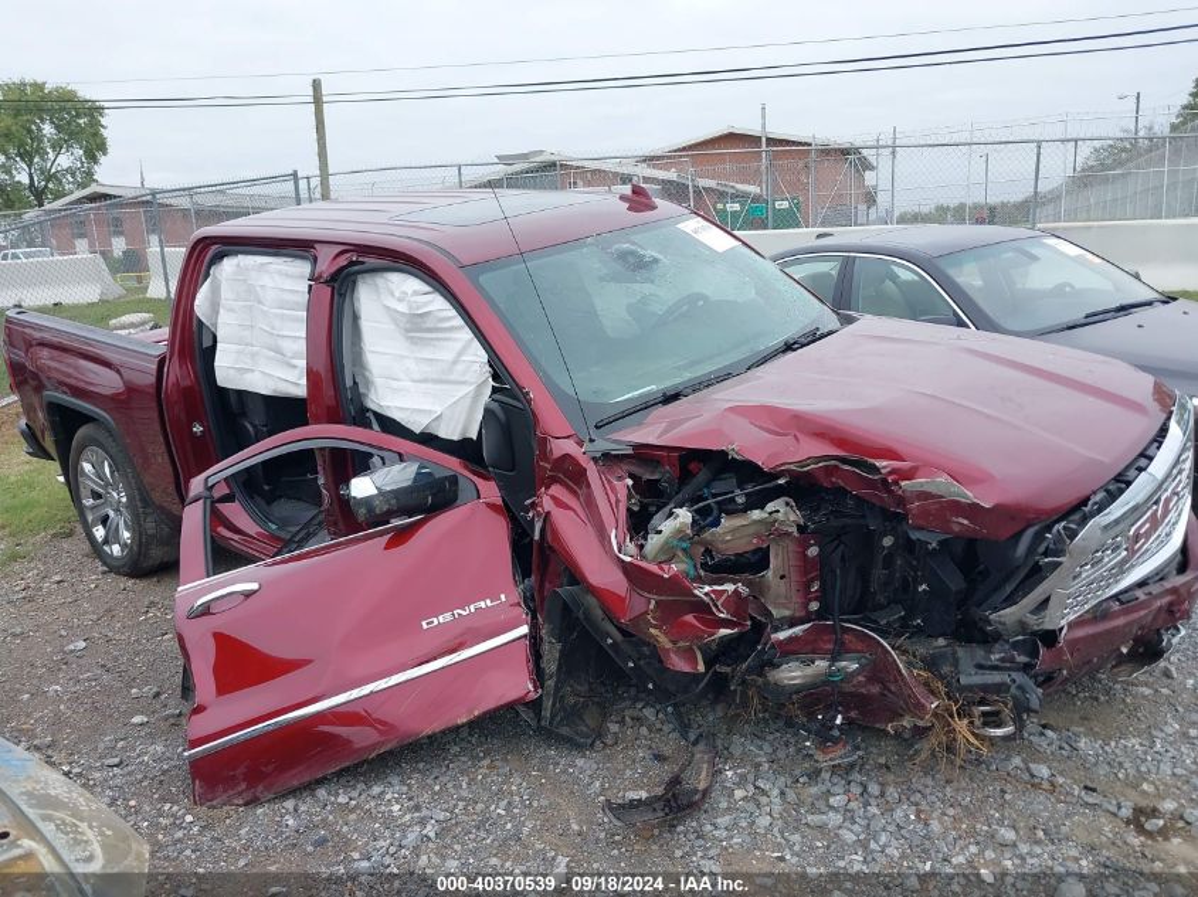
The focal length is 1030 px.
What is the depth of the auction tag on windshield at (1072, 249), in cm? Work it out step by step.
Endpoints: (1047, 238), (1090, 259)
Actual span ≈ 32.0 cm
Span in the image = sqrt((1090 - 1047)^2 + (259 - 238)^2) = 48 px
Distance = focal length * actual span / span in the image = 1030 * 32.0 / 48 = 686.7 cm
